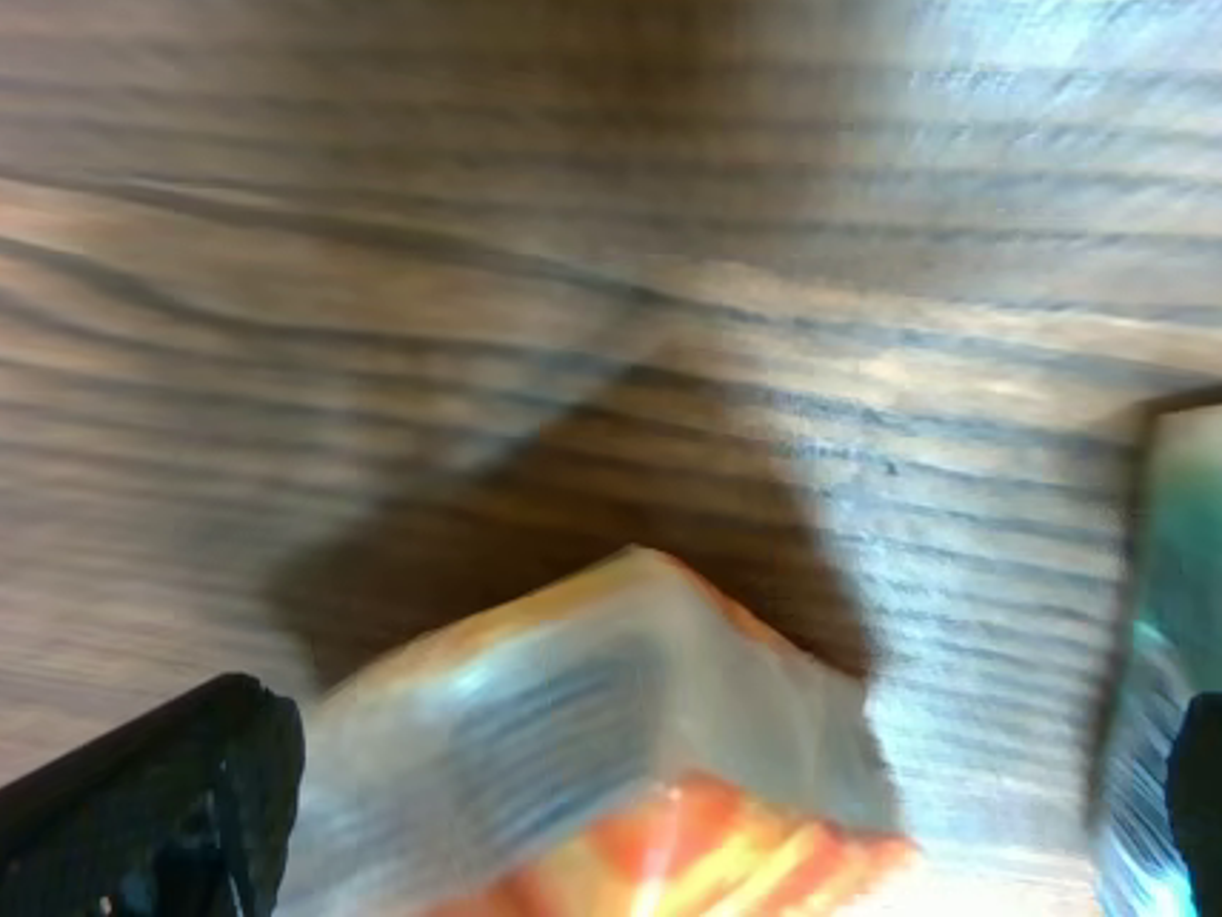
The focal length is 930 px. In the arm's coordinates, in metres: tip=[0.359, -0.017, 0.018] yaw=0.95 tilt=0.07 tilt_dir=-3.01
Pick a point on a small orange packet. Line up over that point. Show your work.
Small orange packet: at (598, 758)
Where the gripper would land: (717, 734)
Error right in the picture: about -0.010 m
Error up in the picture: about 0.004 m
Picture right, in the arm's axes = (cos(yaw), sin(yaw)) = (cos(0.95), sin(0.95)) = (0.582, 0.813)
Picture up, in the arm's axes = (-sin(yaw), cos(yaw)) = (-0.813, 0.582)
Move = error right * picture right + error up * picture up = -0.010 * (0.582, 0.813) + 0.004 * (-0.813, 0.582) = (-0.009, -0.006) m
New position = tip + move = (0.359, -0.017) + (-0.009, -0.006) = (0.350, -0.023) m
Length of the move = sqrt((-0.009)^2 + (-0.006)^2) = 0.011 m
Lined up before the move (within 0.02 m)? 0.011 < 0.02, so yes
